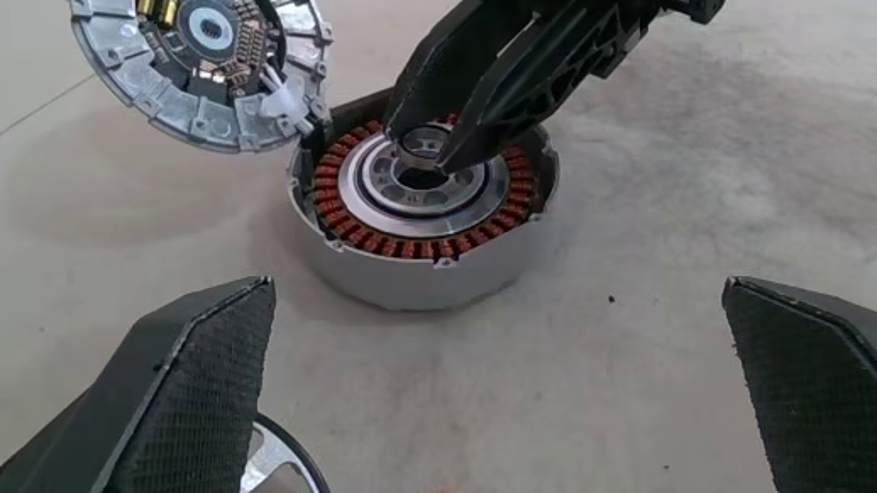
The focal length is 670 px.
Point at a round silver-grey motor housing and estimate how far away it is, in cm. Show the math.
Pixel: (393, 282)
Endpoints: (288, 174), (544, 238)
Size in pixels = sqrt((544 - 288)**2 + (238 - 174)**2) = 264 px
True size ~ 9.0 cm
Depth = focal length * true size / size in pixels = 670 * 9.0 / 264 = 22.8 cm
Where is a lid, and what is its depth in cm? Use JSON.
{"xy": [197, 22], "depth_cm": 22.3}
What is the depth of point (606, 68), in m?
0.228
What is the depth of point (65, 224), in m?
0.244
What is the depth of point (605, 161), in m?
0.272
